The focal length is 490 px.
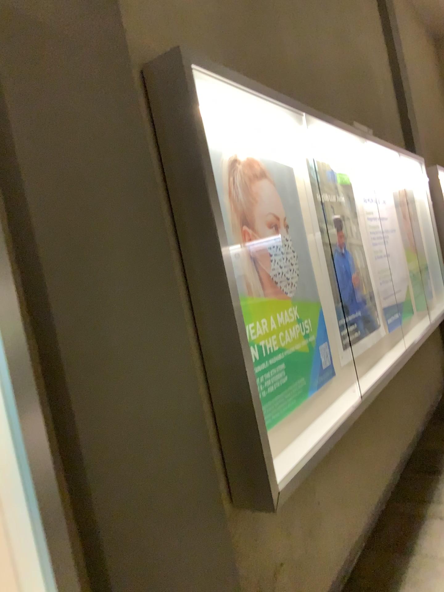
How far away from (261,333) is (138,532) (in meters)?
0.90

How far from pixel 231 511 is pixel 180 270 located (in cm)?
84

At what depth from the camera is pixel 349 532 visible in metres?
2.38

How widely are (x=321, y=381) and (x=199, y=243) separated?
1.15 metres

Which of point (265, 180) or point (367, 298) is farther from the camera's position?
point (367, 298)

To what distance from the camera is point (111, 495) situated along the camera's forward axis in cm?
113

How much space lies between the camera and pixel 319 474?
2182 mm

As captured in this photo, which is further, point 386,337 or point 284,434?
point 386,337

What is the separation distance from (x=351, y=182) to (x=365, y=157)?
1.10 feet

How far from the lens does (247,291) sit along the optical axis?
73.8 inches

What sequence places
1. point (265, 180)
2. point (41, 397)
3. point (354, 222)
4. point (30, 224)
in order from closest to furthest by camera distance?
point (41, 397) < point (30, 224) < point (265, 180) < point (354, 222)

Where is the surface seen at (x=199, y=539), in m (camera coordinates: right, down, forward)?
(-0.06, 0.69, 1.36)

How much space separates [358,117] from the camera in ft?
12.6

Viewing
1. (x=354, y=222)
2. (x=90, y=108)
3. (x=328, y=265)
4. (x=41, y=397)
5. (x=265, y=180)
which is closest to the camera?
(x=41, y=397)

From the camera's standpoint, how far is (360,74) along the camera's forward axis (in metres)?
4.08

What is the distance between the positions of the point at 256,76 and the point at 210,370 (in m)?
1.48

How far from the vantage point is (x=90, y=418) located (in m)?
1.12

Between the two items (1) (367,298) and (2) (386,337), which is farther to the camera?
(2) (386,337)

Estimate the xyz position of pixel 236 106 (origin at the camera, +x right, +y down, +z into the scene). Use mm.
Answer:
(58, -708, 1898)

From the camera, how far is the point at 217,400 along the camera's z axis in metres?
1.60

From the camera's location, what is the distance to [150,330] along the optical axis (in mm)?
1325

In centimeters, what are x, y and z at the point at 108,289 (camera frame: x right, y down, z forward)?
(-28, 0, 123)

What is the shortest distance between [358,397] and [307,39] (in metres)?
2.19
